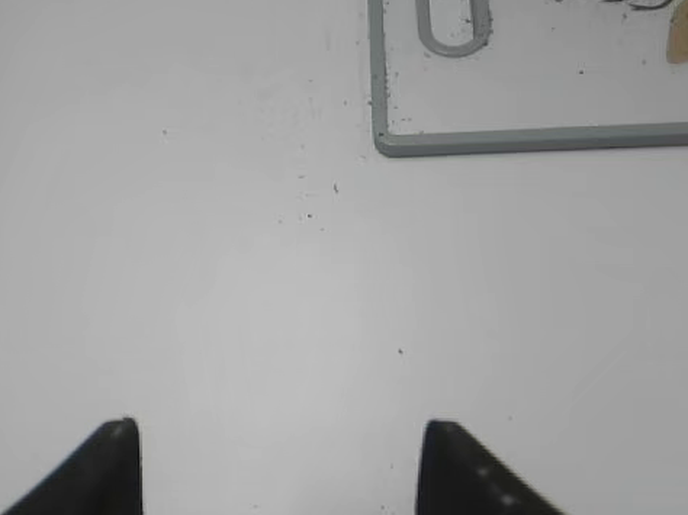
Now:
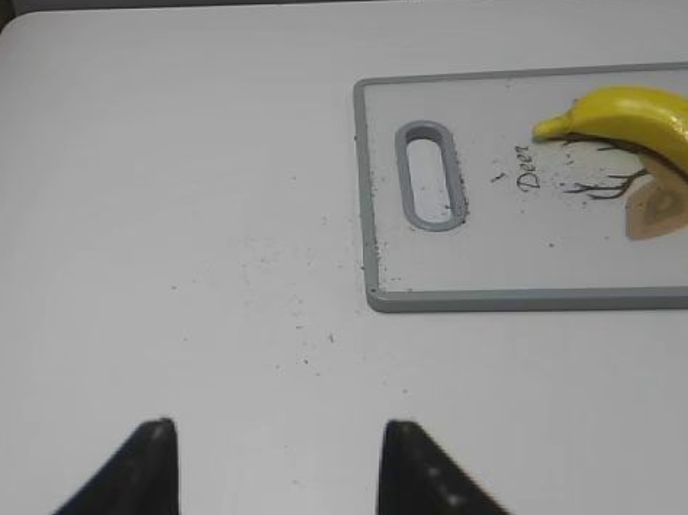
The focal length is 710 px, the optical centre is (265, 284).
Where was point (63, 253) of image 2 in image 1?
[40, 91]
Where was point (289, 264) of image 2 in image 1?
[289, 101]
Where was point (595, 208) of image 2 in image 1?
[636, 21]
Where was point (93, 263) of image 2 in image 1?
[74, 103]
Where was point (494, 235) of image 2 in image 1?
[519, 60]
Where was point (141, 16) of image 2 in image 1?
out of view
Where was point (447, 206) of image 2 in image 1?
[468, 21]
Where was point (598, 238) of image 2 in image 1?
[635, 61]
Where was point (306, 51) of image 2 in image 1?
out of view
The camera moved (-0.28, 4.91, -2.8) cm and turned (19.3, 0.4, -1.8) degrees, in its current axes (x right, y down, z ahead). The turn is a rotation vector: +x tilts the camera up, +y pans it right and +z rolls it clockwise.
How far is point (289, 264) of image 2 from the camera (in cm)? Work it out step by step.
Match in image 1: (289, 101)
Lens distortion: small
Without the rotation = (289, 101) rotated by (-19.3, -0.4, 1.8) degrees = (285, 345)
Shift in y = 345 - 264 = 81 px
Pixels from centre = 345 - 284 = 61 px
Depth = (focal length × move down - pixels from centre × move ahead) / shift = (710 × 4.91 - 61 × (-2.8)) / 81 = (3486.1 - (-170.8)) / 81 = 3656.9 / 81 = 45.1 cm
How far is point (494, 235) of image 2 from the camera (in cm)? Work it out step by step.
Match in image 1: (519, 60)
Lens distortion: small
Without the rotation = (519, 60) rotated by (-19.3, -0.4, 1.8) degrees = (505, 314)
Shift in y = 314 - 235 = 79 px
Pixels from centre = 314 - 284 = 30 px
Depth = (focal length × move down - pixels from centre × move ahead) / shift = (710 × 4.91 - 30 × (-2.8)) / 79 = (3486.1 - (-84)) / 79 = 3570.1 / 79 = 45.2 cm
